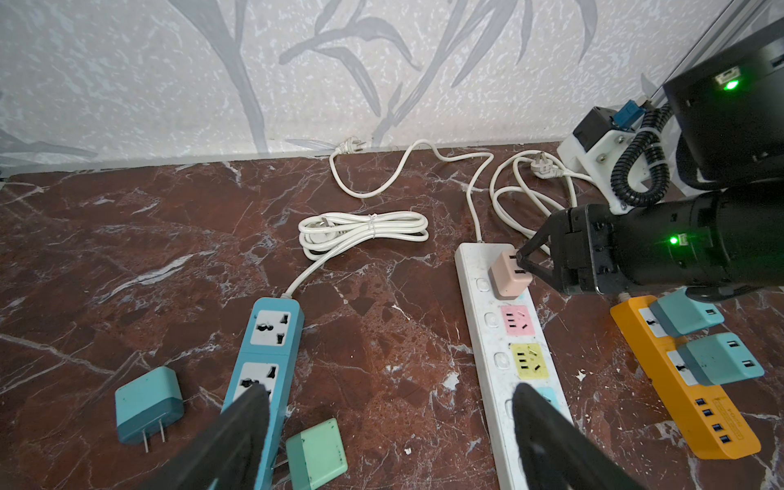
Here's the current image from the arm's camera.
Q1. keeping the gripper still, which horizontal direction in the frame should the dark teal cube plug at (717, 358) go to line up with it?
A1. left

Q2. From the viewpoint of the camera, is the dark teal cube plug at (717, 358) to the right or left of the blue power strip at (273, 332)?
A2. right

